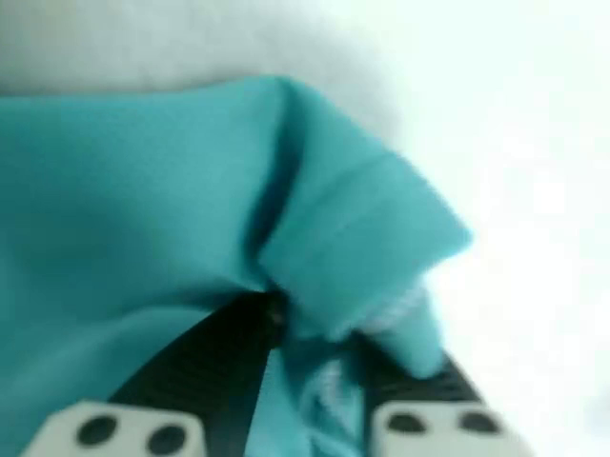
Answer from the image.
Operator: How long would a straight line from the spot at column 463, row 307 to the spot at column 188, row 421 be?
[a] 273 mm [b] 95 mm [c] 192 mm [d] 135 mm
Robot: [b]
Operator: Is the spot at column 401, row 404 or the spot at column 476, row 339 the nearer one?
[a] the spot at column 401, row 404 [b] the spot at column 476, row 339
Robot: [a]
Operator: Which one is less deep in the scene, the spot at column 575, row 284 or the spot at column 188, row 421?
[a] the spot at column 575, row 284 [b] the spot at column 188, row 421
Robot: [b]
Operator: Does the spot at column 463, row 307 appear deeper in the image than the spot at column 404, row 426?
[a] No [b] Yes
Robot: [b]
Operator: How far back from the lens is the spot at column 398, row 358?
[a] 932 mm [b] 93 mm [c] 200 mm [d] 432 mm
Robot: [b]
Operator: Say how far the spot at column 398, row 358 is from the spot at column 575, row 284.
[a] 51 mm [b] 34 mm [c] 75 mm [d] 23 mm
Robot: [c]
Operator: Roughly how far is the spot at column 401, row 404 from the spot at column 476, row 339 in the actual scene?
[a] 118 mm [b] 182 mm [c] 49 mm [d] 76 mm
Robot: [d]
